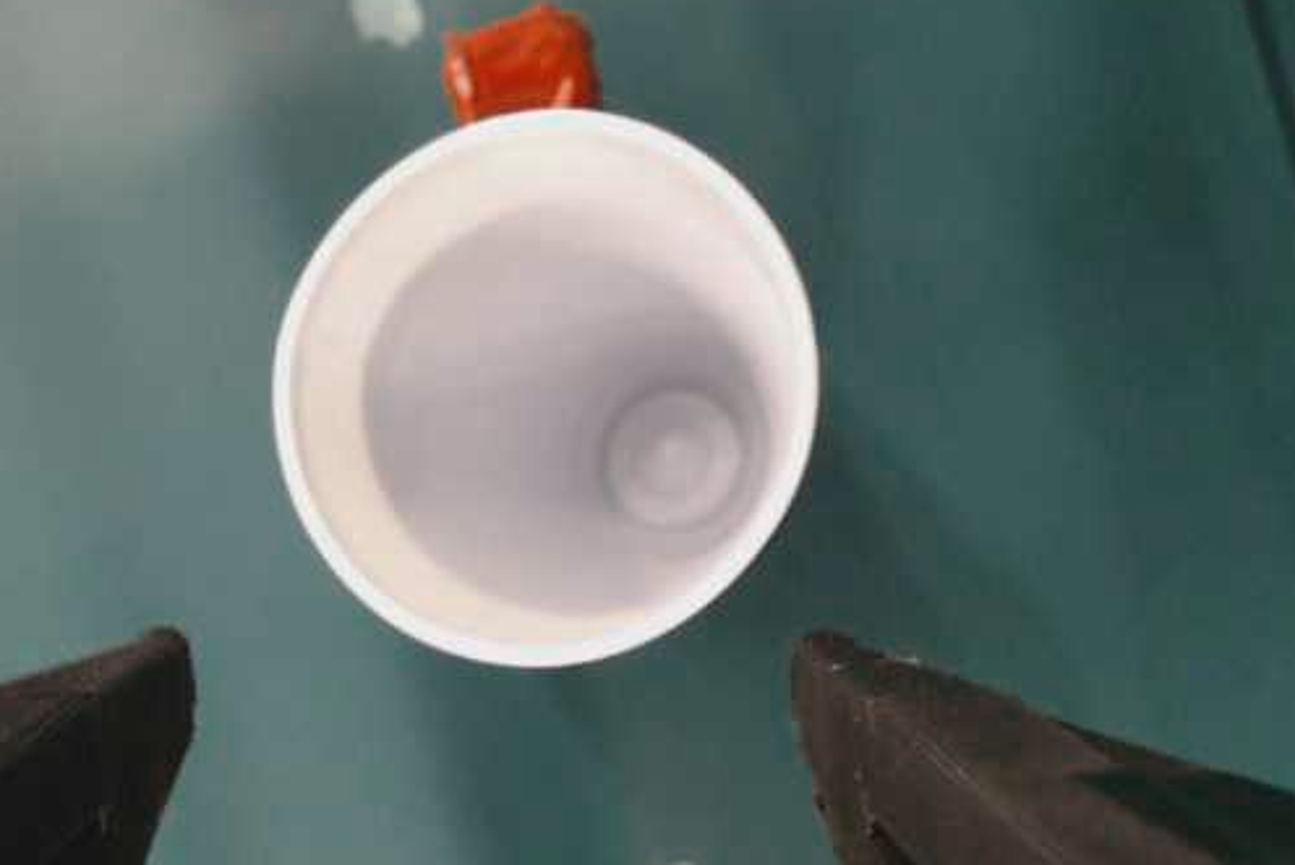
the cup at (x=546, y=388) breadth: 7.9 cm.
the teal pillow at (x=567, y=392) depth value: Not visible.
